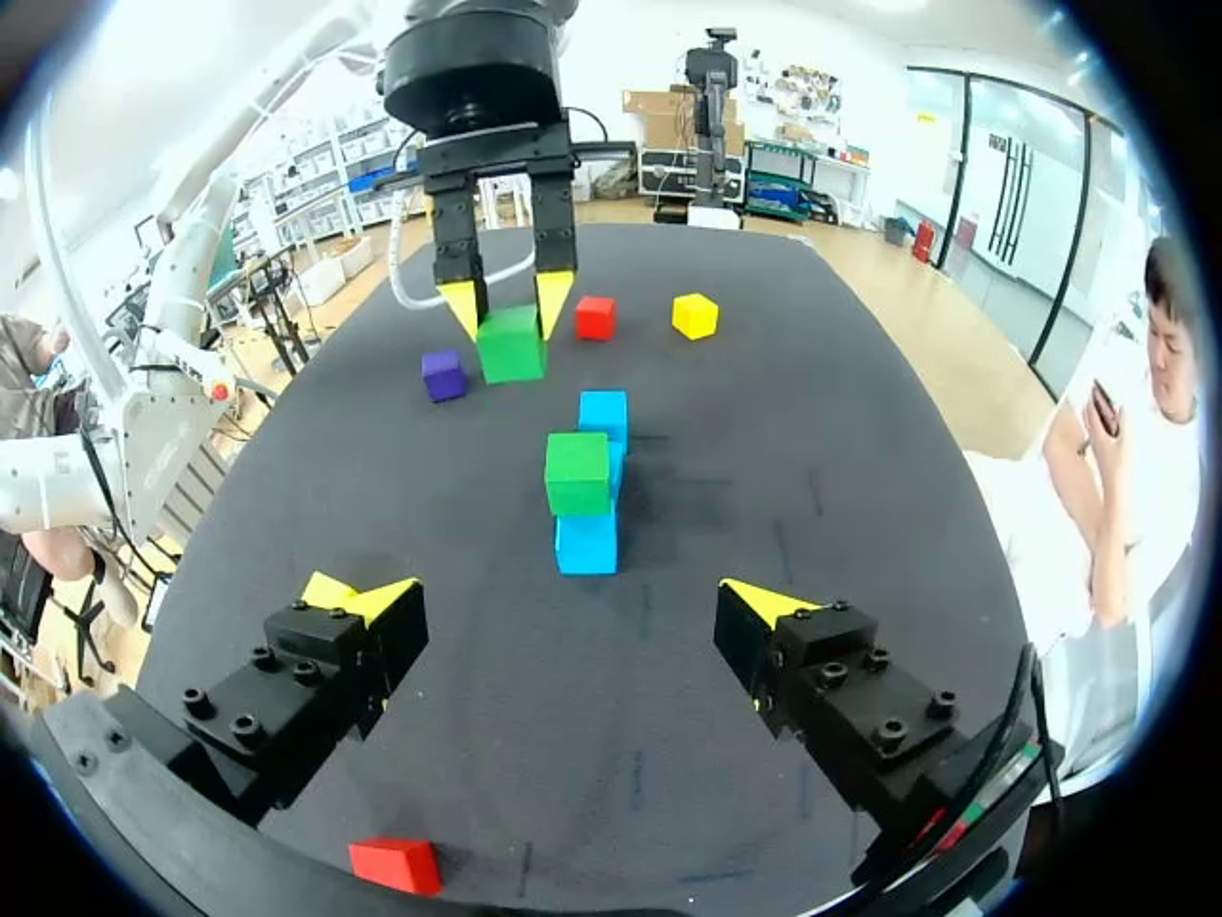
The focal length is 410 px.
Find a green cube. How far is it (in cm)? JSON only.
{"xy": [510, 348], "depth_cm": 19.9}
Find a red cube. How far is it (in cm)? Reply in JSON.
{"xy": [596, 310], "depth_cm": 34.4}
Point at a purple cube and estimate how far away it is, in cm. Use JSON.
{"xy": [443, 373], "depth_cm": 30.0}
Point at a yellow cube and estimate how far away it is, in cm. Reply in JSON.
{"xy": [694, 316], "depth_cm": 34.3}
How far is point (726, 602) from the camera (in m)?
0.095
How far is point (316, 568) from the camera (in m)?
0.213
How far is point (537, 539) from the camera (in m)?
0.228
